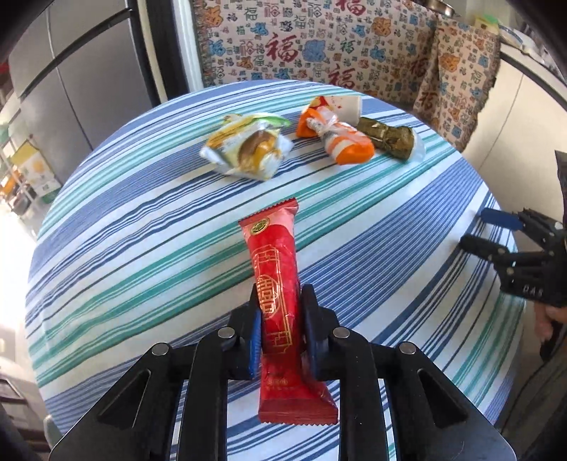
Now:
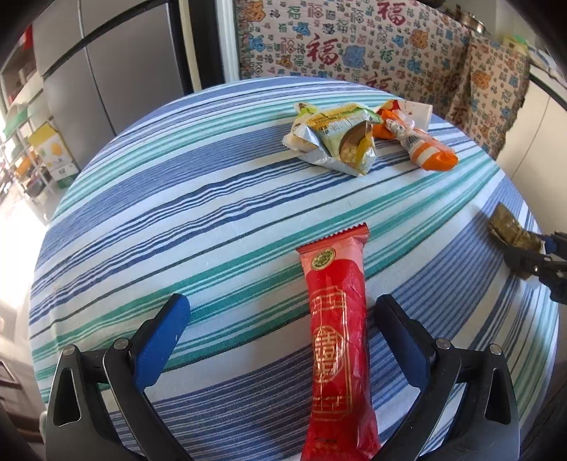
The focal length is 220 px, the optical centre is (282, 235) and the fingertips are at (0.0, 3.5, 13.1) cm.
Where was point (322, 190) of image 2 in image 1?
[229, 198]
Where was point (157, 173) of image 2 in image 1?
[110, 195]
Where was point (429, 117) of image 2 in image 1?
[360, 108]
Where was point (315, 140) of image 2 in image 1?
[215, 157]
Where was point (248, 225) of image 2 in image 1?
[167, 235]
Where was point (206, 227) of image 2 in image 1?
[138, 239]
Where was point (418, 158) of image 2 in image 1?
[332, 153]
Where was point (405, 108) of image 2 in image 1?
[334, 102]
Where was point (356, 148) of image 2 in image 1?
[253, 157]
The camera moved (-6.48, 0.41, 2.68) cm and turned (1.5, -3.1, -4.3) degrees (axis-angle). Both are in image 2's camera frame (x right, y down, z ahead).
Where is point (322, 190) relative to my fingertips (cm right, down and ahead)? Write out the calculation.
Same point in image 1: (229, 198)
Lens distortion: small
With the camera's turn undone = (229, 198) rotated by (-1.5, 3.1, 4.3) degrees = (244, 201)
Disparity in x = 244 - 322 = -78 px
Pixels from centre = 244 - 282 = -38 px
Depth = (focal length × move right - pixels from centre × move ahead) / disparity = (220 × (-6.48) - (-38) × 2.68) / (-78) = (-1425.6 - (-101.84)) / (-78) = -1323.76 / (-78) = 17.0 cm
Right of the camera = (x - centre x) × depth / focal length = (322 - 282) × 17.0 / 220 = 3.1 cm
Down from the camera = (y - centre y) × depth / focal length = (190 - 235) × 17.0 / 220 = -3.5 cm
From the fingertips = (right, down, depth) - fingertips = (3.1, -3.5, 17.0) - (0.0, 3.5, 13.1) = (3.1, -7.0, 3.9) cm
Between the fingers? no
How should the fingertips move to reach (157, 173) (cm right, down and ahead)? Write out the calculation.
Same point in image 1: (110, 195)
Lens distortion: too large to triangulate
Estimated depth ≈ 17.9 cm
Right of the camera ≈ -11.9 cm
Down from the camera ≈ -5.8 cm
From the fingertips = (right, down, depth) - fingertips = (-11.9, -5.8, 17.9) - (0.0, 3.5, 13.1) = (-11.9, -9.3, 4.8) cm
Between the fingers? no
